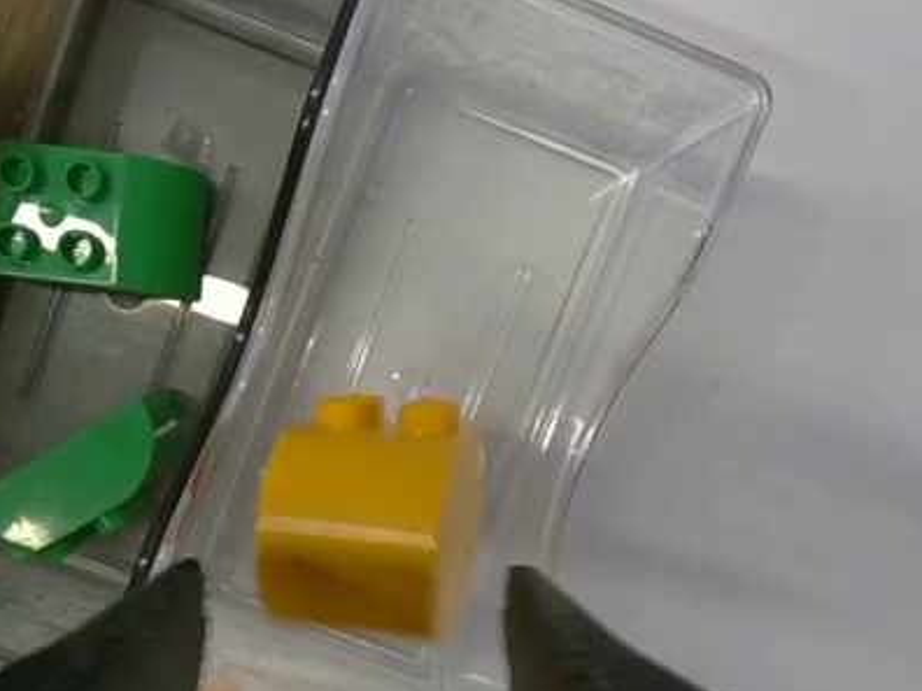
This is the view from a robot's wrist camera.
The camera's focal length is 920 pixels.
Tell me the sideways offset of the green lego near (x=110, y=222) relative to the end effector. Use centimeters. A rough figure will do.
Looks like 6 centimetres left.
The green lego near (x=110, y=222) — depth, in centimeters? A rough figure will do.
Roughly 21 centimetres from the viewpoint.
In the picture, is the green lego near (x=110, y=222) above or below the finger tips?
In the picture, the green lego near (x=110, y=222) is above the finger tips.
